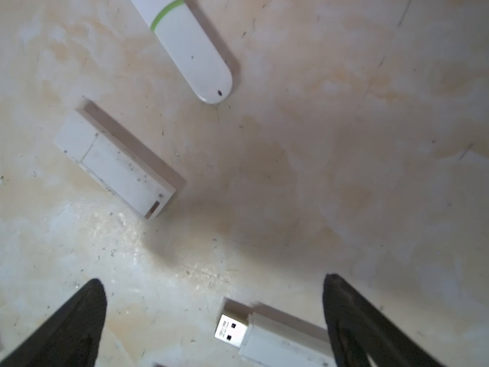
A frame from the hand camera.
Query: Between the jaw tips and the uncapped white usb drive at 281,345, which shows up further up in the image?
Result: the jaw tips
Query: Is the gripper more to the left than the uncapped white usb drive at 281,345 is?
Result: yes
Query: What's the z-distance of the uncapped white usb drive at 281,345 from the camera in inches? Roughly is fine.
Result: 4
